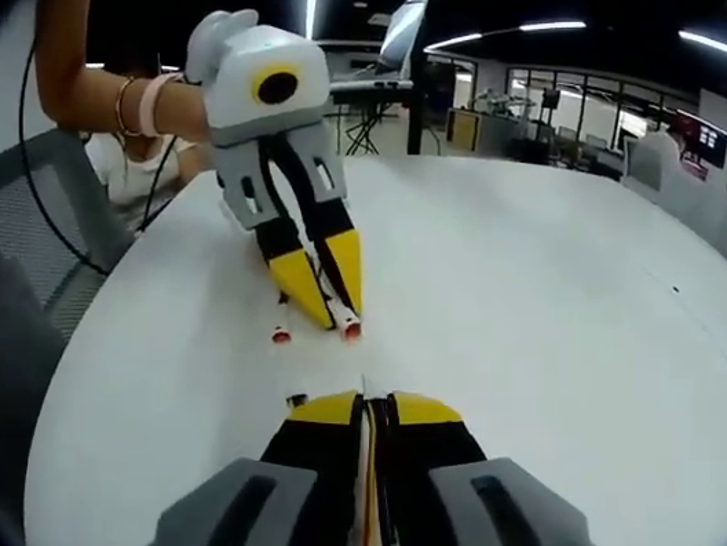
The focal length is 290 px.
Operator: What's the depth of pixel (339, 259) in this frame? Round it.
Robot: Around 6 in.
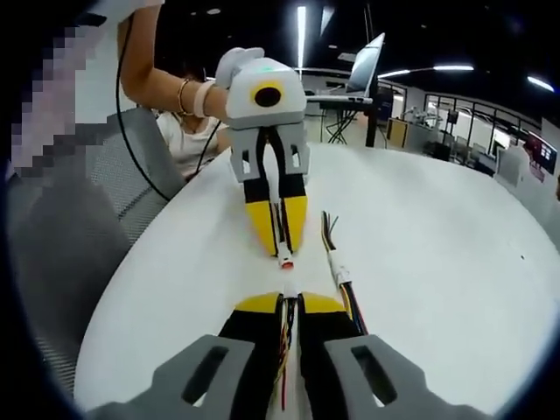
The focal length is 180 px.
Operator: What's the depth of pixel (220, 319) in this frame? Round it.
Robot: Around 4 in.
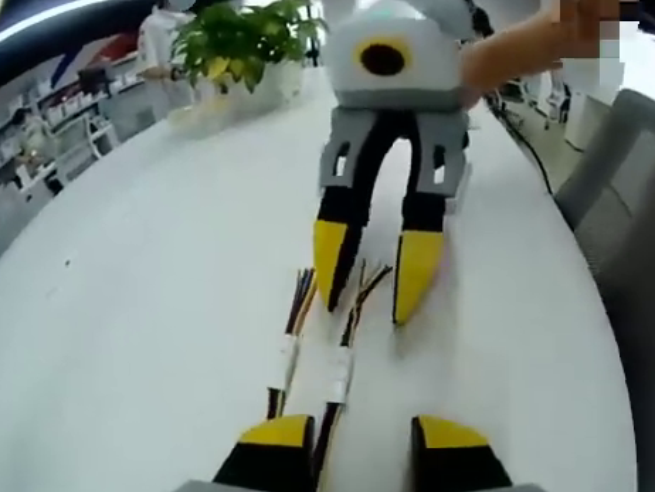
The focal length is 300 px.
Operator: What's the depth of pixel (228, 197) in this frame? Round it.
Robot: Around 13 in.
